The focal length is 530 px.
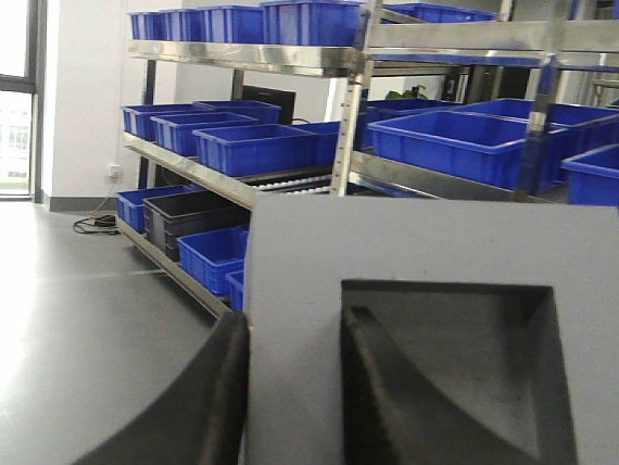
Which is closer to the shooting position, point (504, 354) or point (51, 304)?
point (504, 354)

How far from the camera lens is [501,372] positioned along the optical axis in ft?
0.45

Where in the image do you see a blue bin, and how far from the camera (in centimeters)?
(463, 143), 142.8 centimeters

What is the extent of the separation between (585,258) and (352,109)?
1.73 m

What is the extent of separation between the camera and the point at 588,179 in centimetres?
119.9

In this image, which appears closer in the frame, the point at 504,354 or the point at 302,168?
the point at 504,354

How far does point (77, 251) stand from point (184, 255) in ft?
3.45

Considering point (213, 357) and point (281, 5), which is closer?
point (213, 357)

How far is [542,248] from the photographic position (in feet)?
0.39

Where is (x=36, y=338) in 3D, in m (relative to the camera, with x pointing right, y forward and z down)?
(-1.135, 2.242, 0.440)

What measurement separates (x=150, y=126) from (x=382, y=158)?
165.7 cm

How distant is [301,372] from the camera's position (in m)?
0.10

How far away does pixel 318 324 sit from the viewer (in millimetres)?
108

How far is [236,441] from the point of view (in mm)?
98

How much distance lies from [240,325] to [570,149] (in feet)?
5.24

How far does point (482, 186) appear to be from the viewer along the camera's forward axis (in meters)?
1.41

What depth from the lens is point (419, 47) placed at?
1589 millimetres

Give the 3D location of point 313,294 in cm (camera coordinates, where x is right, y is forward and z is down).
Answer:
(0.1, 10.9, 1.3)
